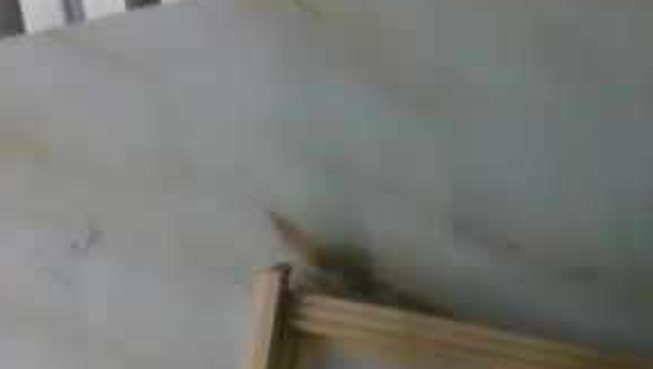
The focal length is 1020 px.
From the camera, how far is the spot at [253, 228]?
Estimated at 28.6 centimeters.
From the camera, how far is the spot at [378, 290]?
Estimated at 27.9 centimeters.
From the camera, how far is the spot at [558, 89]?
Estimated at 26.2 centimeters.
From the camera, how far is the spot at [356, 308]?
Estimated at 26.6 centimeters.
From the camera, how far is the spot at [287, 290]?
Estimated at 27.0 centimeters.
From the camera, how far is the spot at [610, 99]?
Estimated at 25.9 centimeters.
